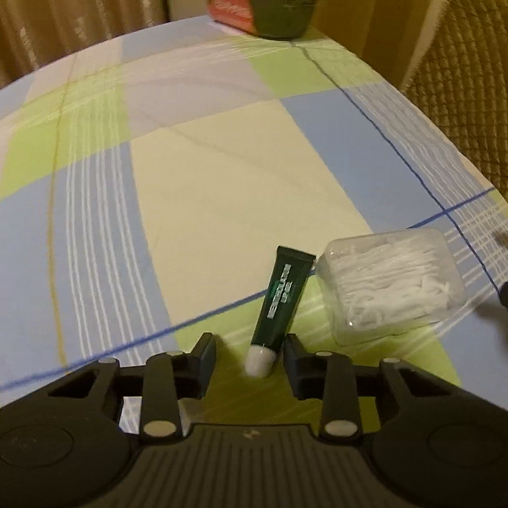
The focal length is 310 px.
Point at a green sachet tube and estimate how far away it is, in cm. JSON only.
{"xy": [293, 264], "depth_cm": 15.3}
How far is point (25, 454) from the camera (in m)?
0.040
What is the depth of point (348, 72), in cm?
29.7
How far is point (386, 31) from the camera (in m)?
0.552
